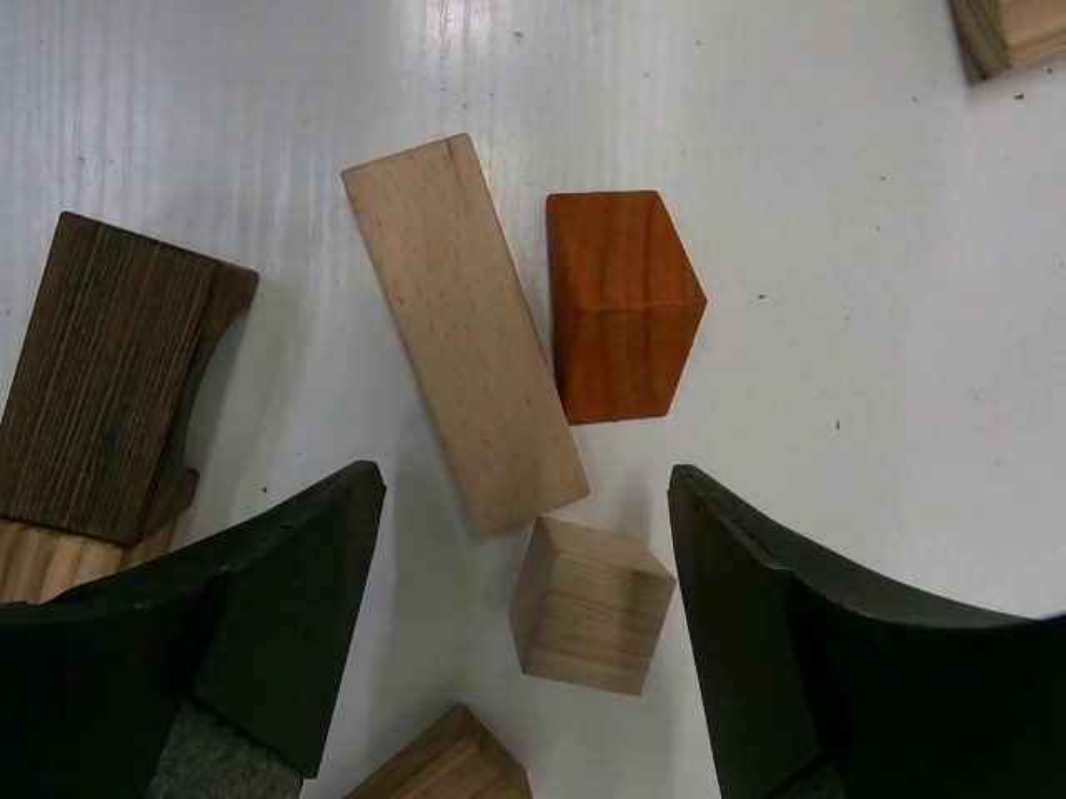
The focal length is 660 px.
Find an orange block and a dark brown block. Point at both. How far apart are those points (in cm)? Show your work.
Orange block: at (627, 295), depth ≈ 14.1 cm
Dark brown block: at (135, 308), depth ≈ 12.3 cm
Difference in the image plane ≈ 9.6 cm
Depth difference = 14.1 − 12.3 = 1.8 cm
Total distance = √(difference in the image plane² + depth difference²) = √(9.6² + 1.8²) = 9.8 cm
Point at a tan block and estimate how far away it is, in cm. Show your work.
Pixel: (593, 595)
Opposite edges: (572, 681), (609, 533)
Size in the image = √((609 − 572)² + (681 − 533)²) = 153 px
Physical size ≈ 3.7 cm
Distance from the camera = focal length × physical size / size in the image = 660 × 3.7 / 153 = 16.0 cm
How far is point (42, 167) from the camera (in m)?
0.143
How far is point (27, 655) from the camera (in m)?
0.050
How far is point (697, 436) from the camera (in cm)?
17.7
